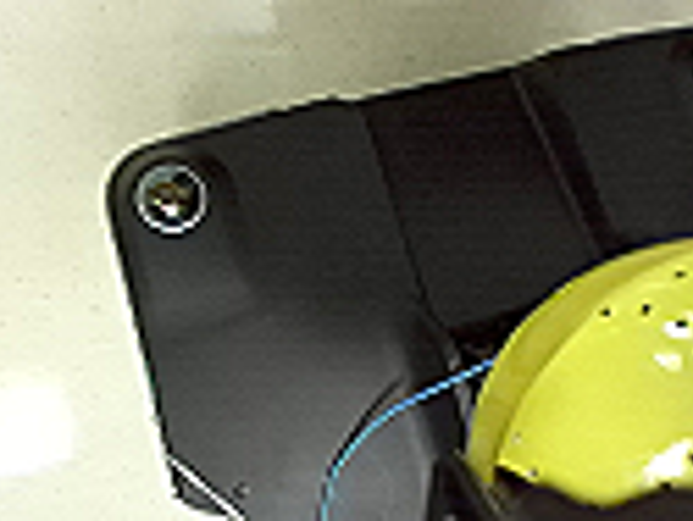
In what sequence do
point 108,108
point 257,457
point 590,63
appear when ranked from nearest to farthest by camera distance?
point 257,457, point 590,63, point 108,108

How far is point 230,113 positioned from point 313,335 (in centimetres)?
42.9

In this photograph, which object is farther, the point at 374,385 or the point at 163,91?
the point at 163,91

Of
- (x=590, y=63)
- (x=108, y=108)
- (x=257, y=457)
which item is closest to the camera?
(x=257, y=457)

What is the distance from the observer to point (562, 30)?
0.78 meters

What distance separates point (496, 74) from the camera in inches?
20.17

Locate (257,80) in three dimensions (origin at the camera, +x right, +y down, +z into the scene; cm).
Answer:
(-12.5, -25.7, 72.7)

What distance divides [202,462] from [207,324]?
106 millimetres

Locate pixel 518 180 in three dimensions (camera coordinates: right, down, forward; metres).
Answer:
(0.169, -0.079, 0.486)

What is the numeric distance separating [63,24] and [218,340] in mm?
562

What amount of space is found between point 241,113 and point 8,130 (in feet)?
1.00

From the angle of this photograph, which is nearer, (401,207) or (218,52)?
(401,207)

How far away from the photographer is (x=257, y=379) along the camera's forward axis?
406mm

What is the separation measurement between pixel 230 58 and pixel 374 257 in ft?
1.50

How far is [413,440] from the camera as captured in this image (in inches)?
15.49

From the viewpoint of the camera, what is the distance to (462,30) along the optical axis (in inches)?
30.18

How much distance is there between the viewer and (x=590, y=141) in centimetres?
46.5

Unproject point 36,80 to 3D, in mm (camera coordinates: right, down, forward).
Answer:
(-415, -242, 701)

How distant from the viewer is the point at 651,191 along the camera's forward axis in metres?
0.46

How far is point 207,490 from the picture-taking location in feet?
1.28

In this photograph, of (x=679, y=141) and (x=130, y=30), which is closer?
(x=679, y=141)

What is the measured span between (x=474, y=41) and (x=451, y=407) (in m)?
0.61

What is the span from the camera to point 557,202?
48.3 centimetres
